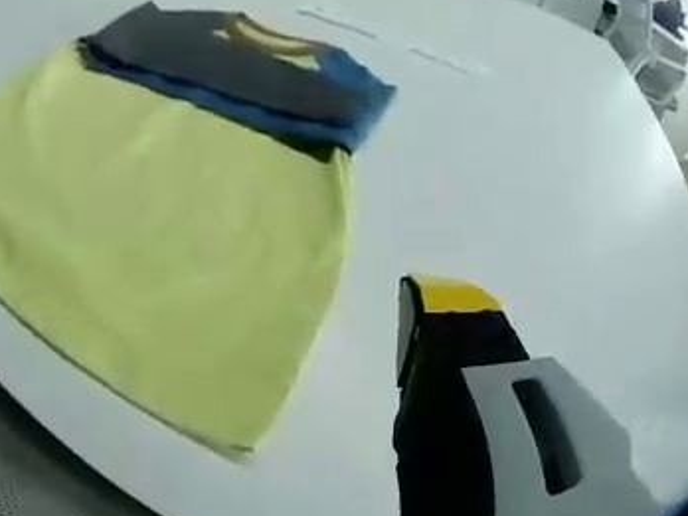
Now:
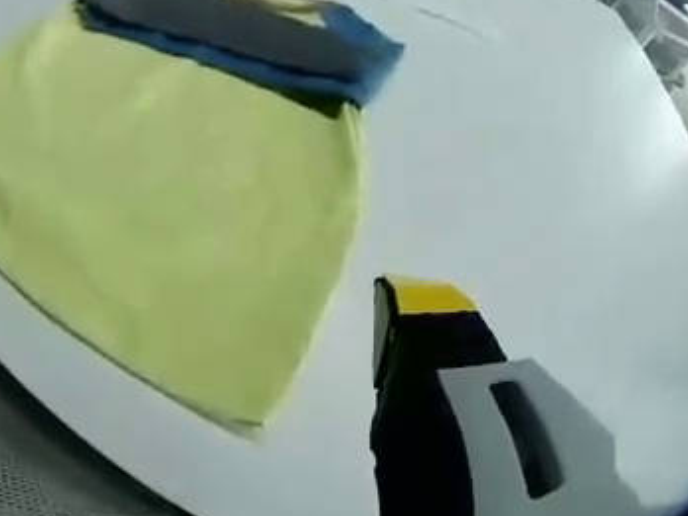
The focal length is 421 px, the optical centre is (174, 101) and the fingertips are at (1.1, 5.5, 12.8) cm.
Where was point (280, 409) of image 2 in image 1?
[270, 435]
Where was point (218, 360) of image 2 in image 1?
[212, 391]
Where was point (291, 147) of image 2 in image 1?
[283, 191]
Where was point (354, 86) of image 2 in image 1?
[346, 131]
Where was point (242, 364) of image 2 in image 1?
[233, 395]
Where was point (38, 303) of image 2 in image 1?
[42, 335]
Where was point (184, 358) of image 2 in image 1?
[180, 389]
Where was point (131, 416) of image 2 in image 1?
[128, 440]
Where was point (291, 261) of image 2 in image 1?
[280, 301]
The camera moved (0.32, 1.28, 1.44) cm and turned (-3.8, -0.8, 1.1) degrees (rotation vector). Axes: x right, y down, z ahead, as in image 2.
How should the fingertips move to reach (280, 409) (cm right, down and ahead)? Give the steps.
Same point in image 1: (270, 435)
Lens distortion: too large to triangulate
Depth ~ 15.2 cm
Right of the camera ~ 4.9 cm
Down from the camera ~ 14.3 cm
Offset = (right, down, depth) - fingertips = (4.9, 14.3, 15.2) - (1.1, 5.5, 12.8) = (3.8, 8.8, 2.4) cm
Between the fingers? no
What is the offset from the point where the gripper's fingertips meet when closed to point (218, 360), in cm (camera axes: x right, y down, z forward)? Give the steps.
Same point in image 1: (212, 391)
Lens distortion: too large to triangulate
Depth ~ 17.3 cm
Right of the camera ~ 2.1 cm
Down from the camera ~ 12.4 cm
Offset = (right, down, depth) - fingertips = (2.1, 12.4, 17.3) - (1.1, 5.5, 12.8) = (1.0, 6.9, 4.5) cm
Between the fingers? no
